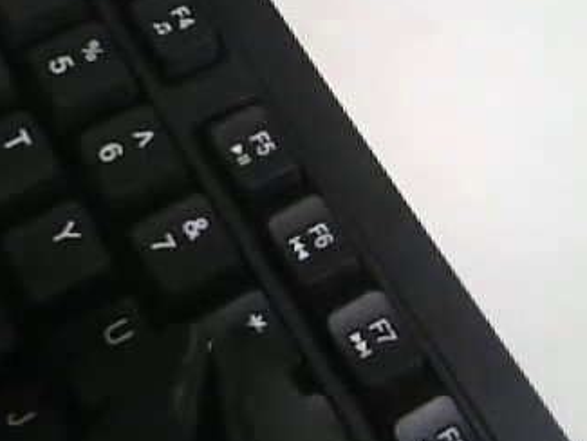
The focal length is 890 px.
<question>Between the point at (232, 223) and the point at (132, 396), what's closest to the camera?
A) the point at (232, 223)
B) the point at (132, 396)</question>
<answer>B)</answer>
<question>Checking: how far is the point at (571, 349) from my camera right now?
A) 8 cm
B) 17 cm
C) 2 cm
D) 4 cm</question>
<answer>B)</answer>
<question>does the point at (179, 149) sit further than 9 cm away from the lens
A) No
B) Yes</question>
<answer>B)</answer>
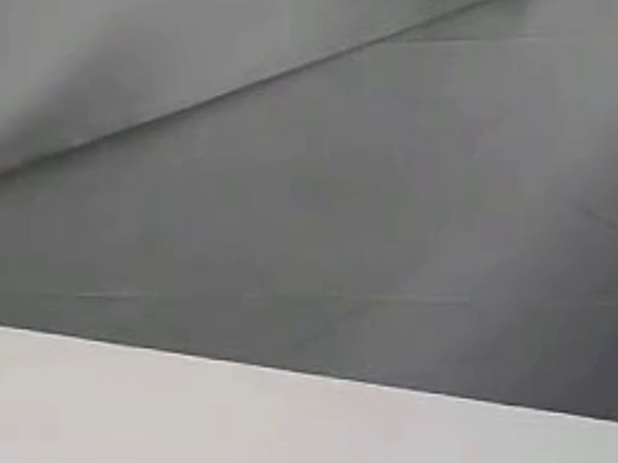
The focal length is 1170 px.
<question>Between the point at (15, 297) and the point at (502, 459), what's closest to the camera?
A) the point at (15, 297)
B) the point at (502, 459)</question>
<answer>B)</answer>
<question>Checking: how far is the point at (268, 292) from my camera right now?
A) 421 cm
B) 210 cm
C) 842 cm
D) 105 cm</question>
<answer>D)</answer>
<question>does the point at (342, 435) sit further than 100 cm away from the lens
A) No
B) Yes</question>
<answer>A)</answer>
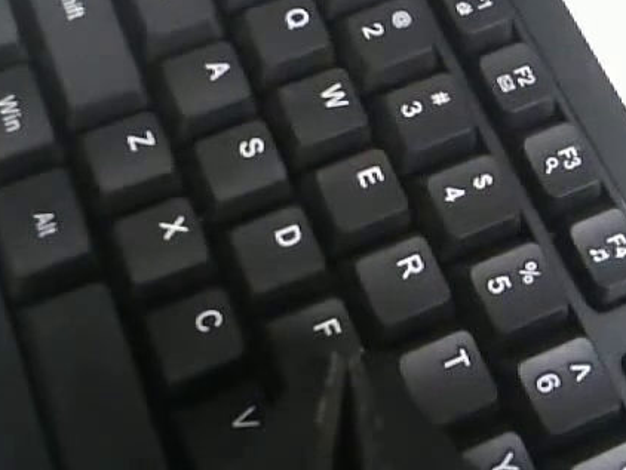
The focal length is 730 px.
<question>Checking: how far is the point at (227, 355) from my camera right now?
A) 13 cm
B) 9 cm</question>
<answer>A)</answer>
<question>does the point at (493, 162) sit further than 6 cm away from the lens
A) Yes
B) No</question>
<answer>A)</answer>
